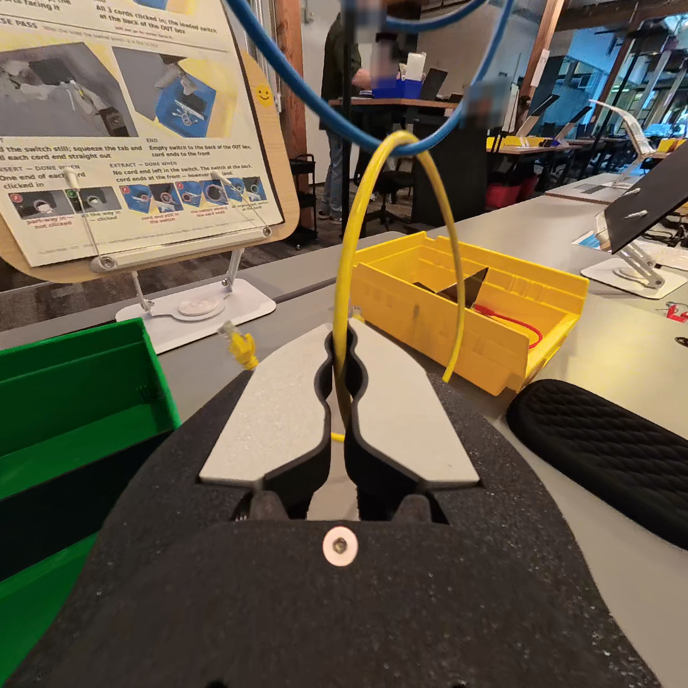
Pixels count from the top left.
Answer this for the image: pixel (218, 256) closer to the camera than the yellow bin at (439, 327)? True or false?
False
